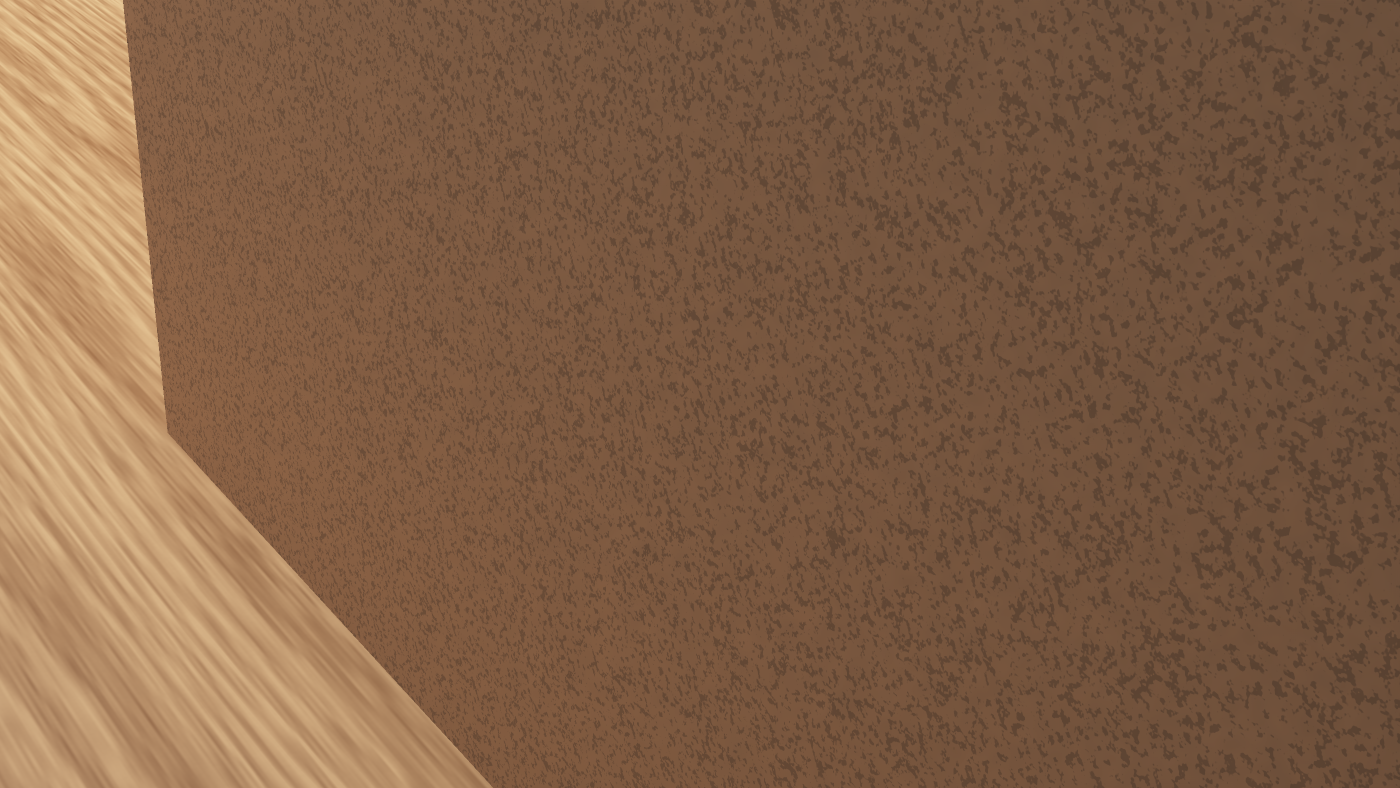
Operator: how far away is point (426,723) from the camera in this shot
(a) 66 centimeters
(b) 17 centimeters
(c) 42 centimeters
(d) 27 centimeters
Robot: d
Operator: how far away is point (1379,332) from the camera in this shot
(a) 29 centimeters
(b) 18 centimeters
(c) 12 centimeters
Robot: c
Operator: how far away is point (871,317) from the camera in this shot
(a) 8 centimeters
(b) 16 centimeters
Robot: b
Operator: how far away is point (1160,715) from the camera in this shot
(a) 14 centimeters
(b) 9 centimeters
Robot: a
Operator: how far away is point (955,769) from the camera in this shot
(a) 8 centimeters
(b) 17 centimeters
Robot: b
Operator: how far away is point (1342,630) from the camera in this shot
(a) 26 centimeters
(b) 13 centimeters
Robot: b
